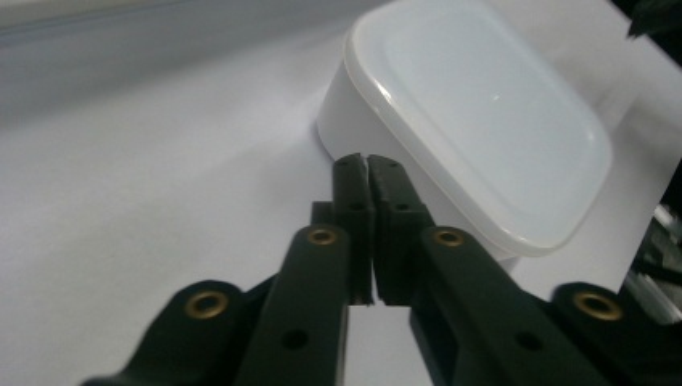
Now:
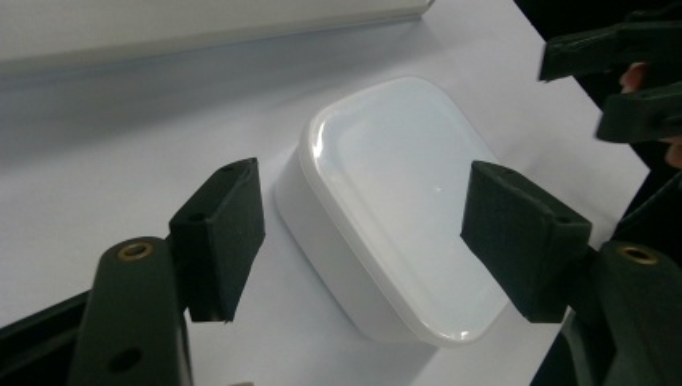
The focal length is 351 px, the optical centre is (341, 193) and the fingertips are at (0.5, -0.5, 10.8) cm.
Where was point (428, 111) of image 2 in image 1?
[473, 22]
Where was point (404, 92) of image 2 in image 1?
[445, 3]
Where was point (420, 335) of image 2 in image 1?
[504, 246]
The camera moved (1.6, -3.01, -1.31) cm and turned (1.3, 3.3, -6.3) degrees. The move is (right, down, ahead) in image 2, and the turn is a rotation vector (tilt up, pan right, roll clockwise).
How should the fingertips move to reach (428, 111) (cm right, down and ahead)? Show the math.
Match in image 1: (473, 22)
Lens distortion: small
Corrected for the turn = (473, 22) rotated by (-1.3, -3.3, 6.3) degrees = (466, 49)
Disparity in y = 49 - 111 = -62 px
Pixels from centre = 49 - 193 = -144 px
Depth = (focal length * move down - pixels from centre * move ahead) / disparity = (351 * (-3.01) - (-144) * (-1.31)) / (-62) = (-1056.51 - 188.64) / (-62) = -1245.15 / (-62) = 20.1 cm
Right of the camera = (x - centre x) * depth / focal length = (428 - 341) * 20.1 / 351 = 5.0 cm
Down from the camera = (y - centre y) * depth / focal length = (111 - 193) * 20.1 / 351 = -4.7 cm
Offset = (right, down, depth) - fingertips = (5.0, -4.7, 20.1) - (0.5, -0.5, 10.8) = (4.5, -4.2, 9.3) cm
Would closing now pinch that exact spot? no
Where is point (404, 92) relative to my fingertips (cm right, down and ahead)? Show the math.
Match in image 1: (445, 3)
Lens distortion: small
Corrected for the turn = (445, 3) rotated by (-1.3, -3.3, 6.3) degrees = (441, 27)
Disparity in y = 27 - 92 = -65 px
Pixels from centre = 27 - 193 = -166 px
Depth = (focal length * move down - pixels from centre * move ahead) / disparity = (351 * (-3.01) - (-166) * (-1.31)) / (-65) = (-1056.51 - 217.46) / (-65) = -1273.97 / (-65) = 19.6 cm
Right of the camera = (x - centre x) * depth / focal length = (404 - 341) * 19.6 / 351 = 3.5 cm
Down from the camera = (y - centre y) * depth / focal length = (92 - 193) * 19.6 / 351 = -5.6 cm
Offset = (right, down, depth) - fingertips = (3.5, -5.6, 19.6) - (0.5, -0.5, 10.8) = (3.0, -5.1, 8.8) cm
Would closing now pinch that exact spot? no
